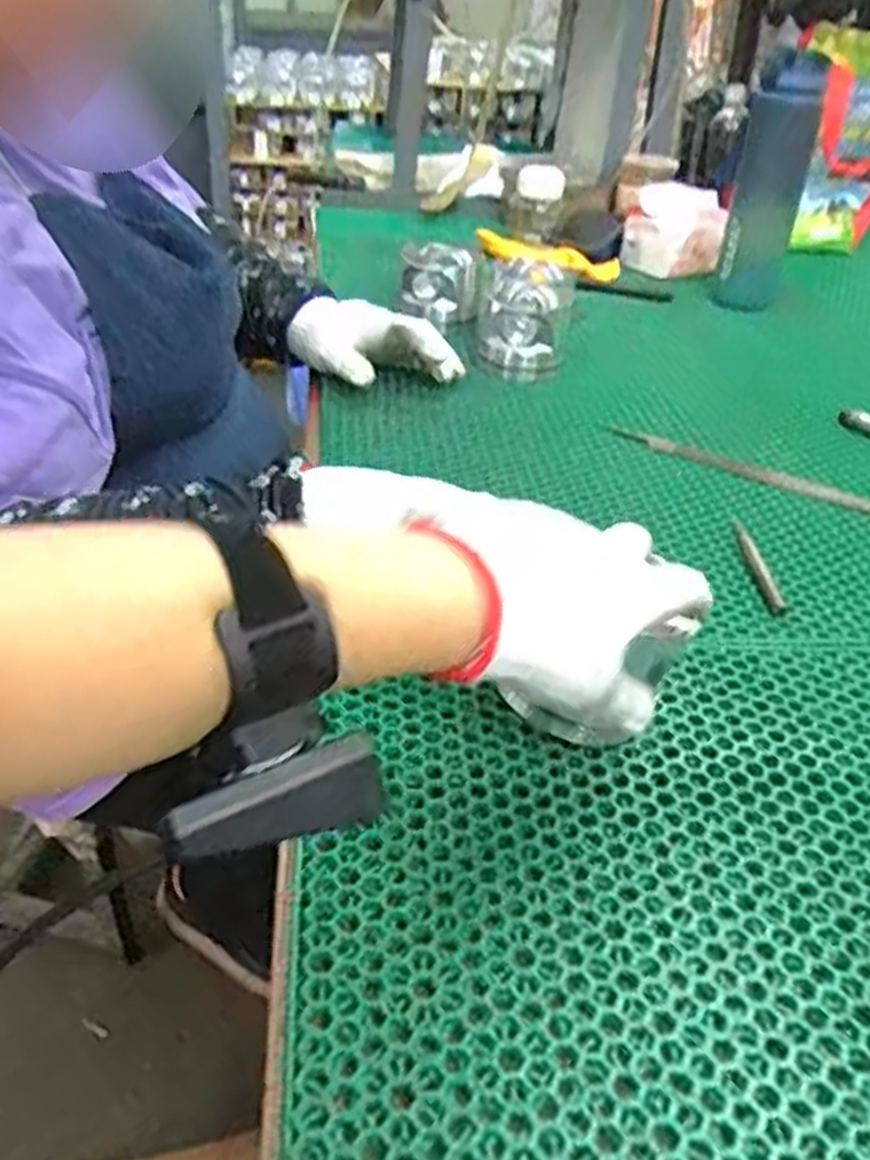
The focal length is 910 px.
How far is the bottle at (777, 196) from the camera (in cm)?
106.9
